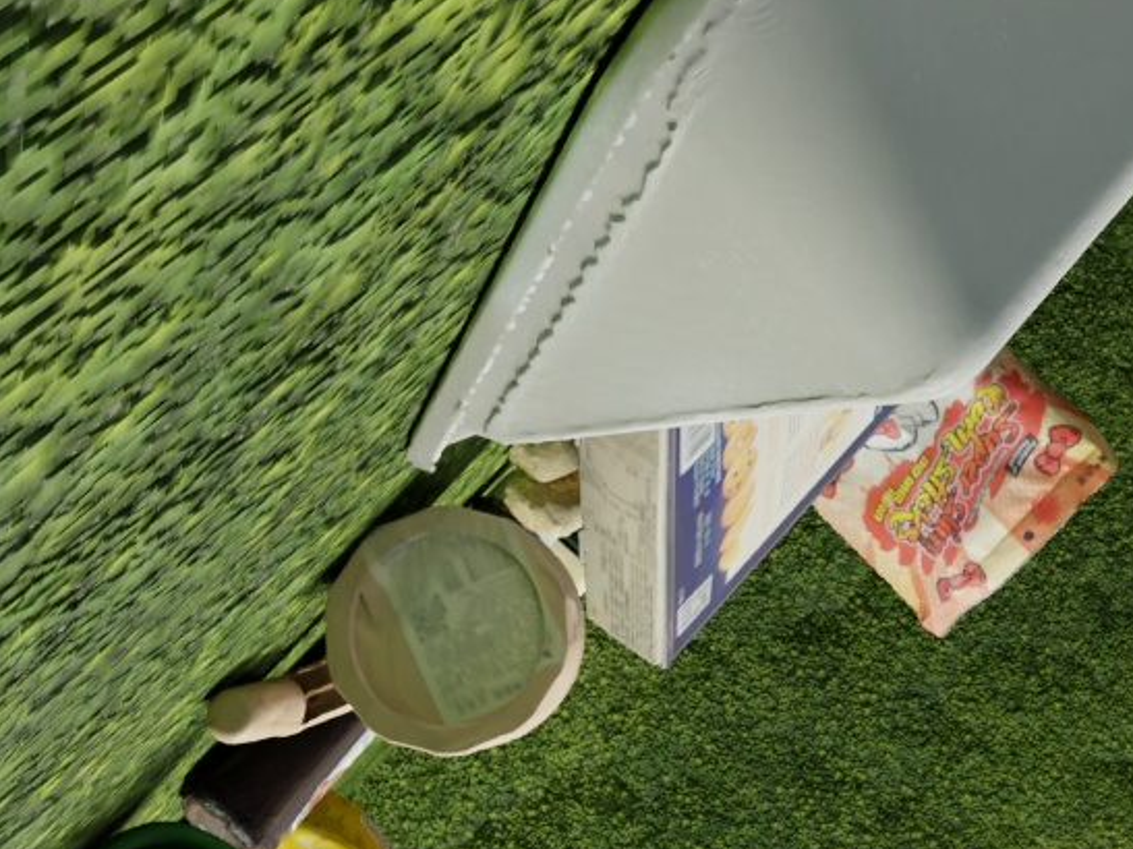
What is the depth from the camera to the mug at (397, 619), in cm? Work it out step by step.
Edge pixels: (211, 700), (564, 698)
Actual size across the line of sight ≈ 12.0 cm
Apparent size = √((564 - 211)² + (700 - 698)²) = 353 px
Focal length ≈ 1900 px
Distance from the camera = focal length · actual size / apparent size = 1900 · 12.0 / 353 = 64.6 cm
